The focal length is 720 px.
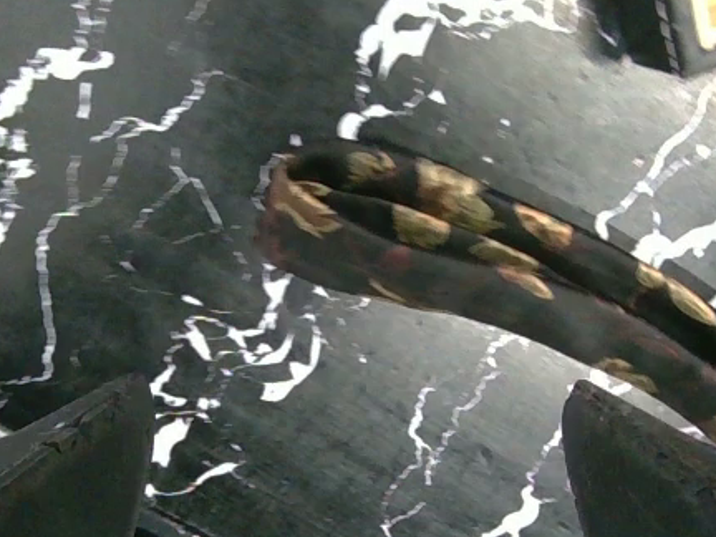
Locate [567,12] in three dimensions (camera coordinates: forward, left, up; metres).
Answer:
(0.210, -0.061, 0.074)

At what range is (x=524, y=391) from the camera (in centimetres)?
25.2

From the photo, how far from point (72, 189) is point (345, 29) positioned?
106 mm

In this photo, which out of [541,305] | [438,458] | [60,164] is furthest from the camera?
[438,458]

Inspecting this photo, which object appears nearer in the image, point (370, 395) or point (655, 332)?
point (655, 332)

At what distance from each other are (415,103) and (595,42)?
0.06m

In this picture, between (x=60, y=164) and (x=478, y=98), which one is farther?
(x=60, y=164)

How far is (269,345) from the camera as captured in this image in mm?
256

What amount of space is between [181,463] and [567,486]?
149 mm

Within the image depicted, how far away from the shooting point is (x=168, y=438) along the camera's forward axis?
0.27 metres

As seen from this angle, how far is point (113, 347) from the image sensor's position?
0.26 m

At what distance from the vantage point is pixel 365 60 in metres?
0.22

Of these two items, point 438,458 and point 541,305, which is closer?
point 541,305

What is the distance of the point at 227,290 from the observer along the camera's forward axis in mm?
251

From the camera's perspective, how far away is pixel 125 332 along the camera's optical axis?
26.0 cm

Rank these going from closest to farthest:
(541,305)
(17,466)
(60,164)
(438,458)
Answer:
1. (17,466)
2. (541,305)
3. (60,164)
4. (438,458)

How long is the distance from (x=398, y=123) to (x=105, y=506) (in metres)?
0.15

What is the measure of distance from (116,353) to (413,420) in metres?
0.11

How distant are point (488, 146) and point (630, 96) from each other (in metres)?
0.04

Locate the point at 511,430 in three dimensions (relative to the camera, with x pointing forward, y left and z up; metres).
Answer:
(0.257, -0.056, -0.059)

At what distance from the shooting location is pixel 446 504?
0.27 metres

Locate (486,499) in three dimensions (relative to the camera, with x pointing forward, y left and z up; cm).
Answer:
(26.9, -4.9, -8.8)

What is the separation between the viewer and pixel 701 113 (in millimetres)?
215
